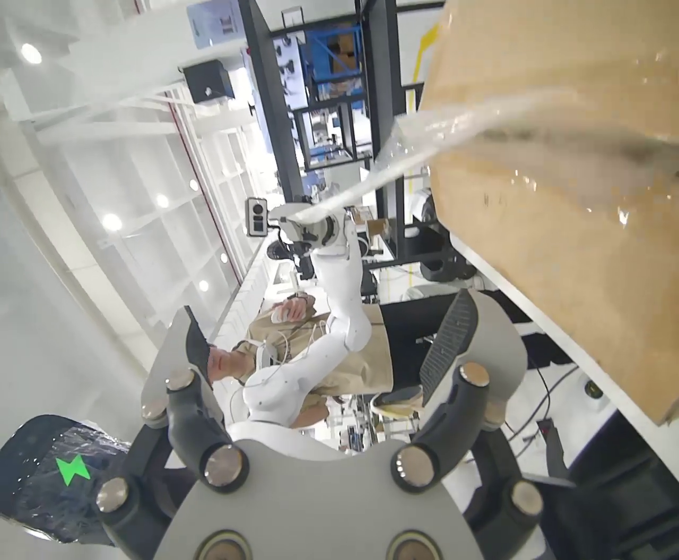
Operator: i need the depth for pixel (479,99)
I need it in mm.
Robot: Depth: 189 mm.
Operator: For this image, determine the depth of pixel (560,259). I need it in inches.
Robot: Pixel (560,259) sits about 6.3 in away.
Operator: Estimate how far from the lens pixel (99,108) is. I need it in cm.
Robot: Somewhere near 274.8 cm.
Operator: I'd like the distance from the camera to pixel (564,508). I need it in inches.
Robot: Looks like 18.0 in.
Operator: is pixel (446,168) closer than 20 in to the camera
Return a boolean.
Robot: true
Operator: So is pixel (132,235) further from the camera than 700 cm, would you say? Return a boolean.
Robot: false
